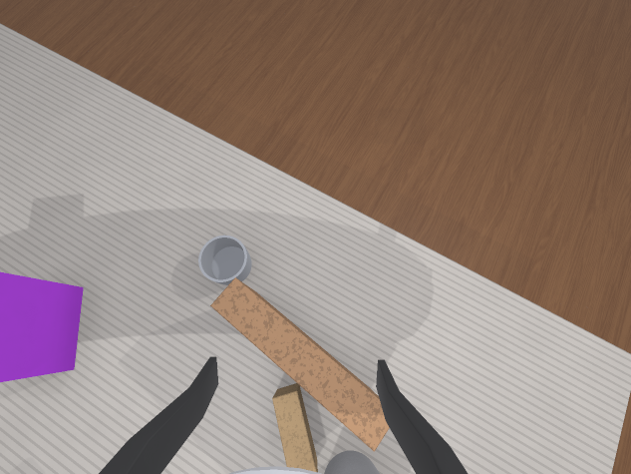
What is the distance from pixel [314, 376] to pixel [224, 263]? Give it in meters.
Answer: 0.185 m
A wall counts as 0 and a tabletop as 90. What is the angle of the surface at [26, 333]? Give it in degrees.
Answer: 0°
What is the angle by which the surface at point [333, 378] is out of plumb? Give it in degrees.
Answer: 90°
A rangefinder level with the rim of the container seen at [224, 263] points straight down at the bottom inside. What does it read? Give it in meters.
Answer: 0.033 m
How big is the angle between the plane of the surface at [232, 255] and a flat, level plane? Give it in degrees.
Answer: 0°
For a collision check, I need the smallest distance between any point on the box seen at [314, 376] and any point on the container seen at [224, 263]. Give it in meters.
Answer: 0.019 m
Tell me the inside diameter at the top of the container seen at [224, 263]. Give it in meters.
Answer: 0.048 m
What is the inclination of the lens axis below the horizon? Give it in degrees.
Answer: 73°
